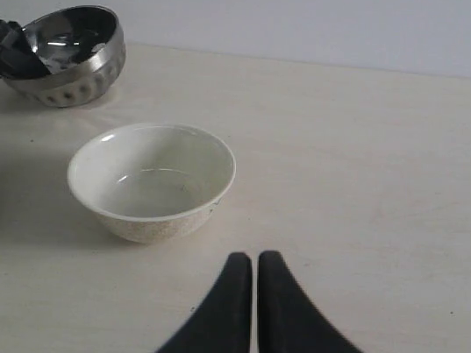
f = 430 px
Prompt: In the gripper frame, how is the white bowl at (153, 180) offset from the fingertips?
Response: Left by 9.4 cm, then down by 7.9 cm, then forward by 27.0 cm

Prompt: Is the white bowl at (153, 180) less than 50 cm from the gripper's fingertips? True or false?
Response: True

